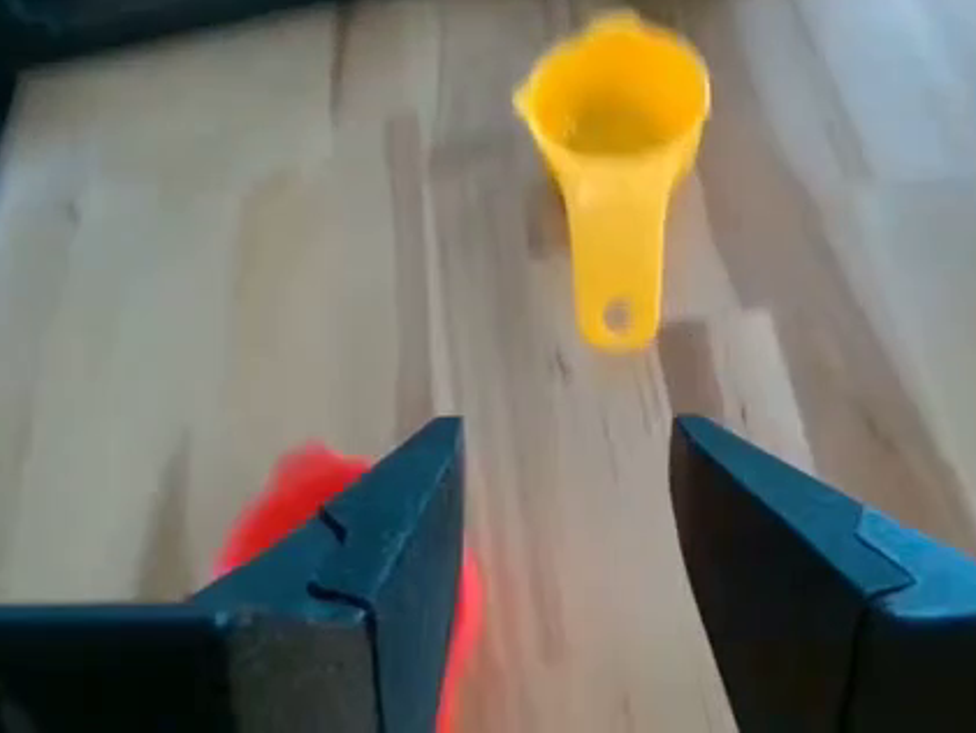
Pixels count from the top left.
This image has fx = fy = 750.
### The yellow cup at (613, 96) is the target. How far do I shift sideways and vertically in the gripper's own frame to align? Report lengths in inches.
Right 1.4 in / up 1.2 in.

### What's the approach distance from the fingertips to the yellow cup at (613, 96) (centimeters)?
About 24.4 cm.

